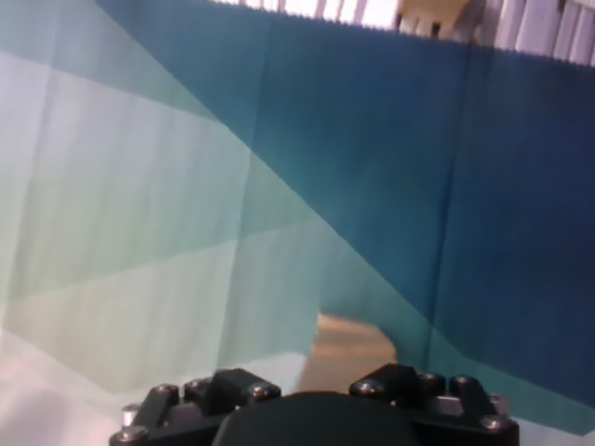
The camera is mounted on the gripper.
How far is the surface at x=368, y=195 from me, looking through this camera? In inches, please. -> I'd estimate 22.5in.
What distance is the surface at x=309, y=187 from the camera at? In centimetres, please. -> 57.4cm from the camera.
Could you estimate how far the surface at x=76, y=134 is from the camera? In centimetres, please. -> The depth is 58.5cm.
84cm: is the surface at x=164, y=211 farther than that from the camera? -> no
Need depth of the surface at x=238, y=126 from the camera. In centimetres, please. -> Its depth is about 57.9cm.
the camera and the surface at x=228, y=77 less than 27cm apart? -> no
